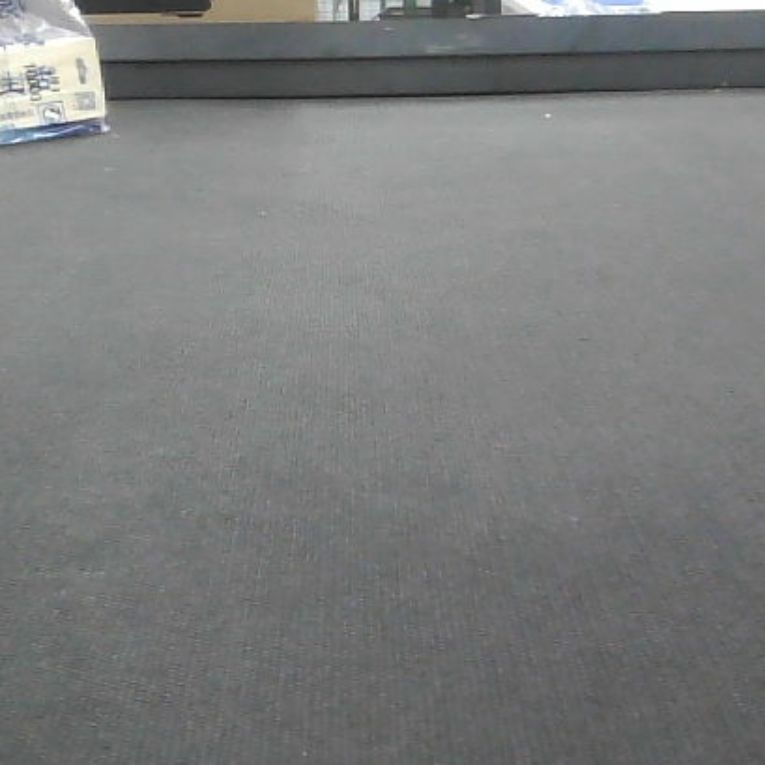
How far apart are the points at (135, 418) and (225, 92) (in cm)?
70.2
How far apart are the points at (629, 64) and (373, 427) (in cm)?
75.0
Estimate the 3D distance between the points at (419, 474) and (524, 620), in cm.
8.2
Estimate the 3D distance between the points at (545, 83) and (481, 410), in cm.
70.0
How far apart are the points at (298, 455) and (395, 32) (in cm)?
71.8
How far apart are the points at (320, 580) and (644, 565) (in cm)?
10.1
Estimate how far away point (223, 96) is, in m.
1.009
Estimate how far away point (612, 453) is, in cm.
34.9
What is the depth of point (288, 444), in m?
0.361
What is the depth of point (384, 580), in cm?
28.6
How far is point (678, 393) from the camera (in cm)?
39.2
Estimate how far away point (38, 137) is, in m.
0.837
